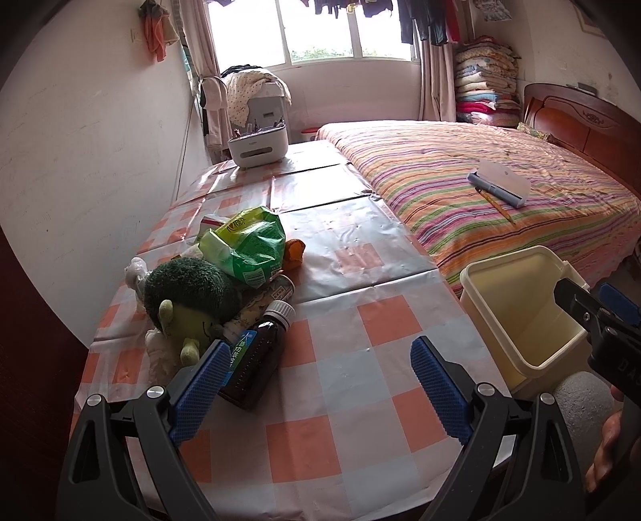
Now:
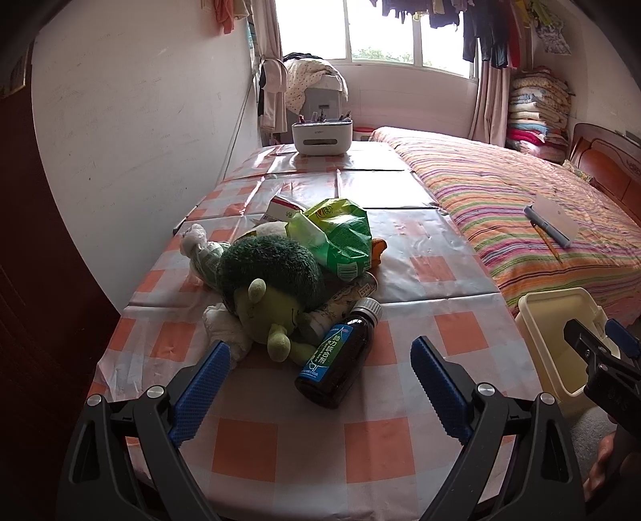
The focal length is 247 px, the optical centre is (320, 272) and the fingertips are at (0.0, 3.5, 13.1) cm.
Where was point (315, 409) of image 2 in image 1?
[239, 414]
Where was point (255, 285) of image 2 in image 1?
[162, 306]
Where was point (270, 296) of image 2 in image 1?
[180, 313]
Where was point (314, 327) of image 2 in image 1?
[228, 336]
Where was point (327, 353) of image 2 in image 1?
[233, 359]
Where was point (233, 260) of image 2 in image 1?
[150, 286]
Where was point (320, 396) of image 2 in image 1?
[234, 401]
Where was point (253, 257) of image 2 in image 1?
[163, 281]
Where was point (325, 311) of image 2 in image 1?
[238, 319]
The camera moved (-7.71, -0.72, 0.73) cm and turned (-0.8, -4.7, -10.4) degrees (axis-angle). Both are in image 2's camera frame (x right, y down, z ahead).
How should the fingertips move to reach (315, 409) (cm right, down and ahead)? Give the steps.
In image 1: (239, 414)
Lens distortion: too large to triangulate
Estimated depth ≈ 19.5 cm
Right of the camera ≈ -0.4 cm
Down from the camera ≈ 12.2 cm
From the fingertips = (right, down, depth) - fingertips = (-0.4, 12.2, 19.5) - (0.0, 3.5, 13.1) = (-0.4, 8.7, 6.4) cm
Between the fingers? no
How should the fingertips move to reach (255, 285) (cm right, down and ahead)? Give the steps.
In image 1: (162, 306)
Lens distortion: too large to triangulate
Estimated depth ≈ 19.0 cm
Right of the camera = (x - centre x) × depth / focal length = (255 - 320) × 19.0 / 247 = -5.0 cm
Down from the camera = (y - centre y) × depth / focal length = (285 - 272) × 19.0 / 247 = 1.0 cm
From the fingertips = (right, down, depth) - fingertips = (-5.0, 1.0, 19.0) - (0.0, 3.5, 13.1) = (-5.0, -2.5, 5.9) cm
Between the fingers? no
